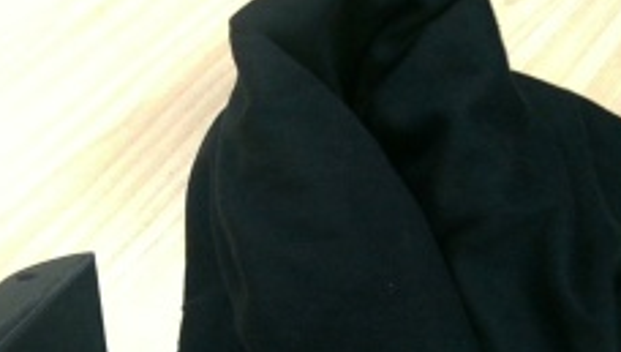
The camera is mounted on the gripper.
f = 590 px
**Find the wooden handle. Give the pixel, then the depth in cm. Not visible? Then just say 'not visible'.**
not visible

**cloth visible? (yes/no)**
Yes

**What is the depth value of the point at (369, 94), in cm?**
The point at (369, 94) sits about 20.0 cm away.

**checking depth order, the point at (497, 50) or the point at (14, 334) nearer the camera?**
That's the point at (14, 334).

